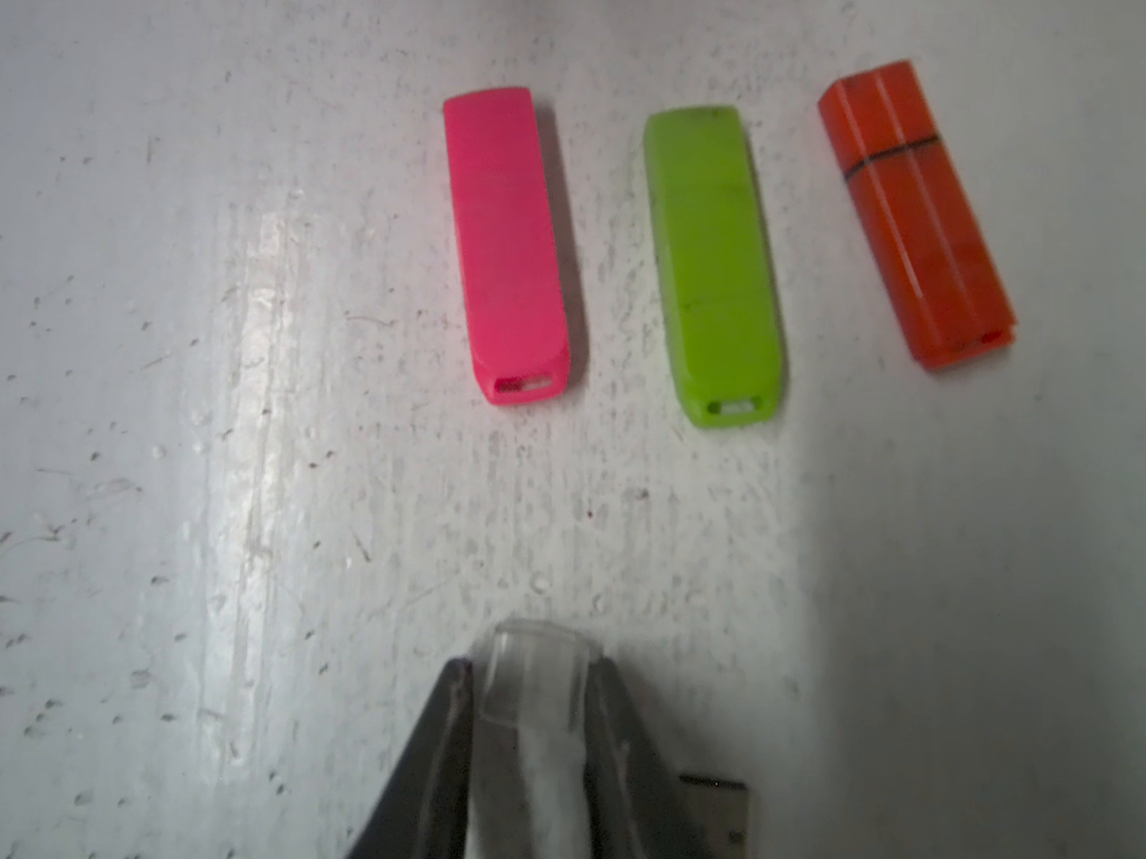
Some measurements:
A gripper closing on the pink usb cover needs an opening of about 1.8 centimeters.
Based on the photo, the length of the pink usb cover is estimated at 5.6 centimeters.
